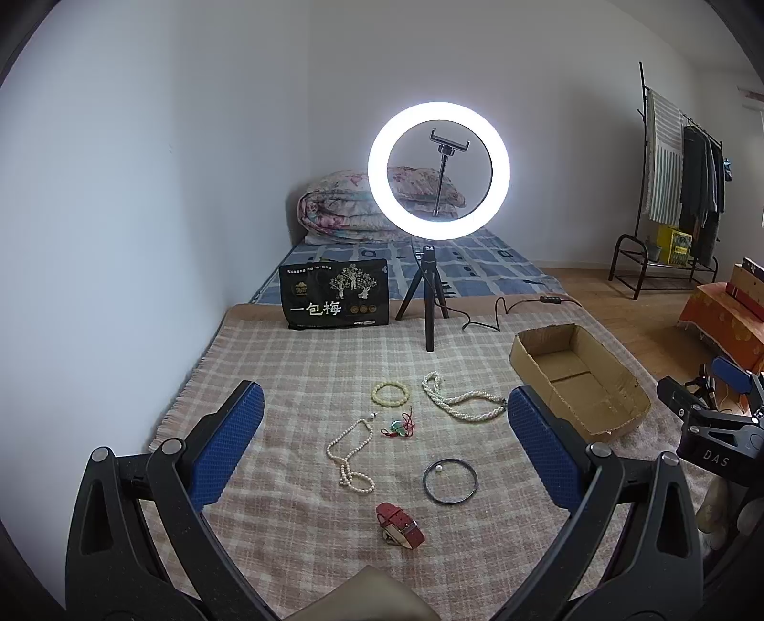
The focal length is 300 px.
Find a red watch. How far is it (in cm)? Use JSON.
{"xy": [404, 531], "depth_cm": 22.1}
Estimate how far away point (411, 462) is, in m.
0.345
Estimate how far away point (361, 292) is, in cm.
62.3
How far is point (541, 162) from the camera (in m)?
1.535
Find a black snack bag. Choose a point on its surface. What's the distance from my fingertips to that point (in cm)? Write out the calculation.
Where the fingertips would meet: at (382, 378), depth ≈ 13.1 cm
Black snack bag: at (333, 294), depth ≈ 61.9 cm
Forward = object depth - fingertip depth = 61.9 - 13.1 = 48.8 cm
Right of the fingertips ≈ -10.6 cm
Down from the fingertips ≈ -5.0 cm
Total distance = √(forward² + right² + down²) = √(48.8² + (-10.6)² + (-5.0)²) = 50.2 cm
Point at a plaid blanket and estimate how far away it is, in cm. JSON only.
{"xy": [298, 533], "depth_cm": 24.7}
